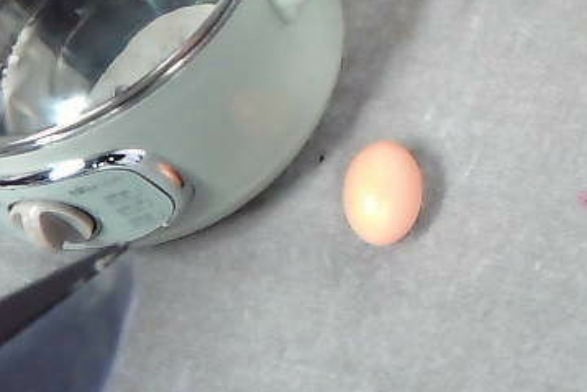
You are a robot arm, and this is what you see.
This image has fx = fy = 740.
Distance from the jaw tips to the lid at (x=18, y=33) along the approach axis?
Roughly 32.5 cm
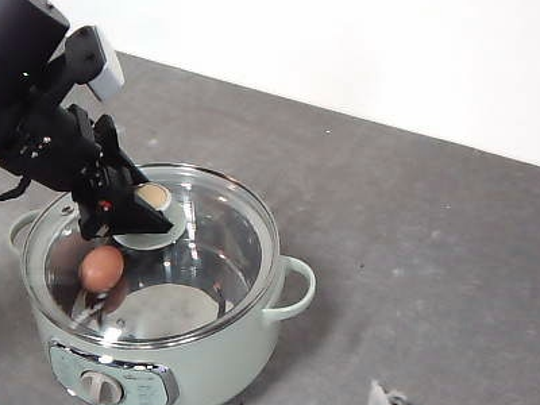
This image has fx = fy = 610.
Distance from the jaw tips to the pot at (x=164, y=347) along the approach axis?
Roughly 32.2 cm
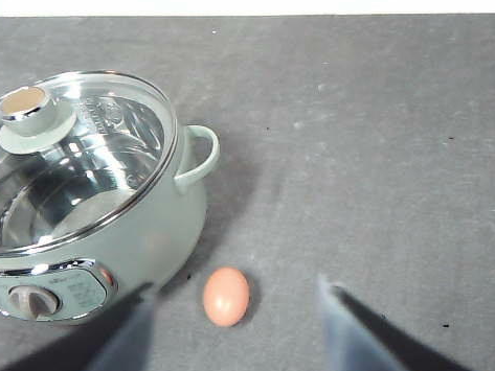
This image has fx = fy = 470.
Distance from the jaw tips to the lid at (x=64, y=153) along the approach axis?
Roughly 38.0 cm
